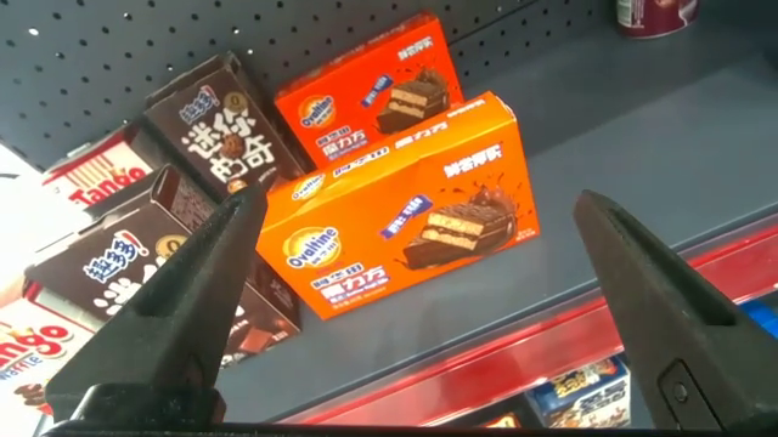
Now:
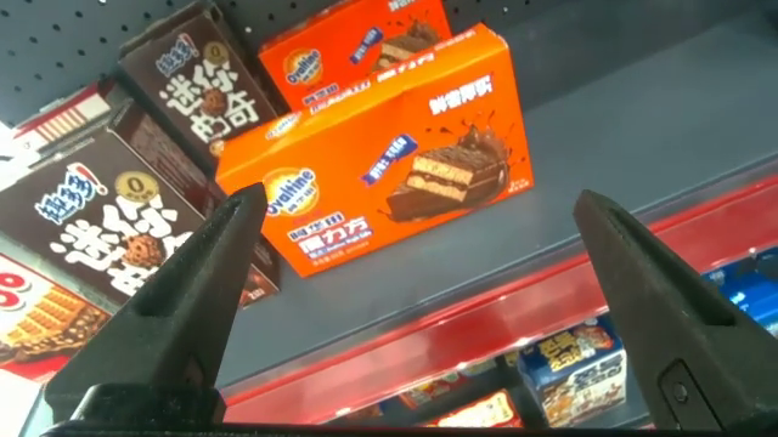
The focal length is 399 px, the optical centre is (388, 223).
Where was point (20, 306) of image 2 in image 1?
[61, 354]
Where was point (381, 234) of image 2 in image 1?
[397, 280]
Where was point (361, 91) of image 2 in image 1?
[380, 157]
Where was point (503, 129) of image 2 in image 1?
[511, 188]
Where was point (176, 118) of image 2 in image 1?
[197, 161]
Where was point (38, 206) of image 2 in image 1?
[86, 268]
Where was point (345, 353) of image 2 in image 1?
[367, 396]
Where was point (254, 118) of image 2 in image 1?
[270, 159]
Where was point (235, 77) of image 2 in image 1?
[253, 122]
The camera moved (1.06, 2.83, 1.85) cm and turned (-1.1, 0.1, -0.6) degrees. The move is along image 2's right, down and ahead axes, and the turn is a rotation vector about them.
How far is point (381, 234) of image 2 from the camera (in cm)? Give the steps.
Same point in image 1: (397, 280)
Lens distortion: small
Corrected for the turn = (397, 280) rotated by (1.1, -0.1, 0.6) degrees = (396, 272)
Disparity in y = 272 - 234 = 38 px
Pixels from centre = 272 - 223 = 49 px
Depth = (focal length · move down - pixels from centre · move ahead) / disparity = (399 · 2.83 - 49 · 1.85) / 38 = (1129.17 - 90.65) / 38 = 1038.52 / 38 = 27.3 cm
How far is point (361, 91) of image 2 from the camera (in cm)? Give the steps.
Same point in image 1: (380, 157)
Lens distortion: small
Corrected for the turn = (380, 157) rotated by (1.1, -0.1, 0.6) degrees = (380, 149)
Disparity in y = 149 - 91 = 58 px
Pixels from centre = 149 - 223 = -74 px
Depth = (focal length · move down - pixels from centre · move ahead) / disparity = (399 · 2.83 - (-74) · 1.85) / 58 = (1129.17 - (-136.9)) / 58 = 1266.07 / 58 = 21.8 cm
